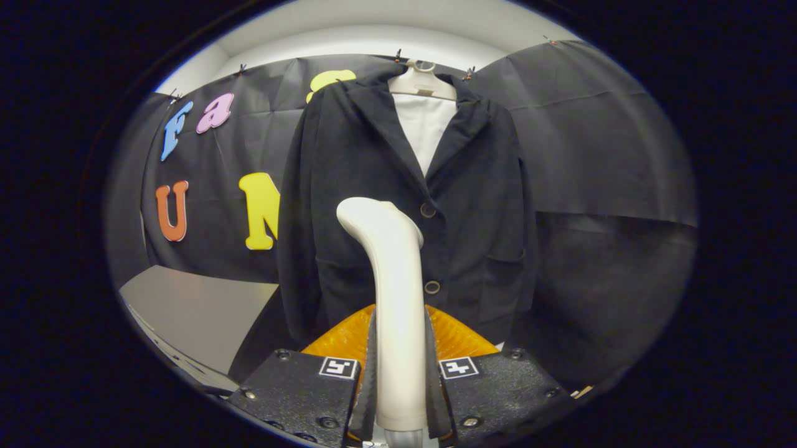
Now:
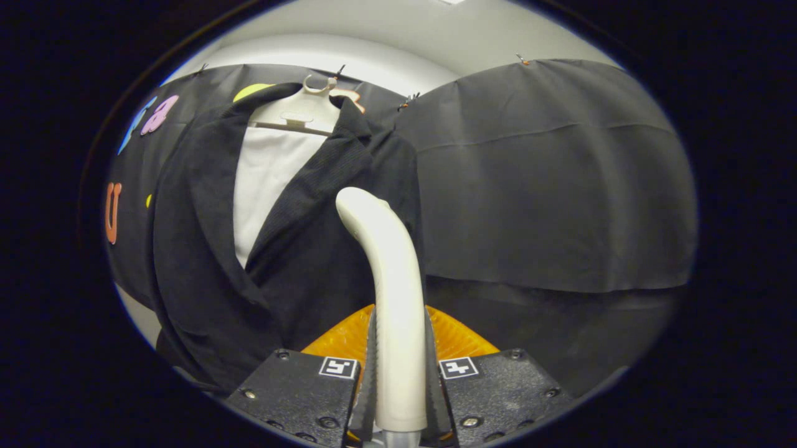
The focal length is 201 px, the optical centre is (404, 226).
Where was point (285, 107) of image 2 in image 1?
[409, 82]
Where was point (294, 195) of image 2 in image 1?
[454, 134]
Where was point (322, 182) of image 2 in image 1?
[470, 127]
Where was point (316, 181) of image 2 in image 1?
[467, 126]
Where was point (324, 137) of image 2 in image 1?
[452, 101]
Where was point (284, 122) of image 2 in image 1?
[415, 91]
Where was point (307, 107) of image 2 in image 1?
[426, 82]
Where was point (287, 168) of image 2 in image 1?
[438, 120]
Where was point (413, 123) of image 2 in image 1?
[484, 91]
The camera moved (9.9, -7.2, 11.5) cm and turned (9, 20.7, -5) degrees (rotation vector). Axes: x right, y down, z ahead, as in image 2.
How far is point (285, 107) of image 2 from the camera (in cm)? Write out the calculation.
Same point in image 1: (409, 82)
Lens distortion: too large to triangulate
Depth ~ 20.1 cm
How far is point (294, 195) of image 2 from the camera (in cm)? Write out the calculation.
Same point in image 1: (454, 134)
Lens distortion: too large to triangulate
Depth ~ 18.4 cm
